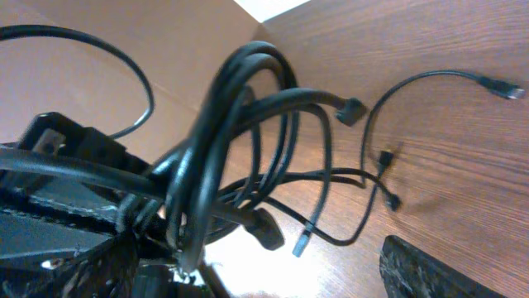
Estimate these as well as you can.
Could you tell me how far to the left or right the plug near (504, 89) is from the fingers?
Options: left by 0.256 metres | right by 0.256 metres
right by 0.256 metres
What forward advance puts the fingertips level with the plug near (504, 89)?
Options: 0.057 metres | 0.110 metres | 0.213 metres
0.213 metres
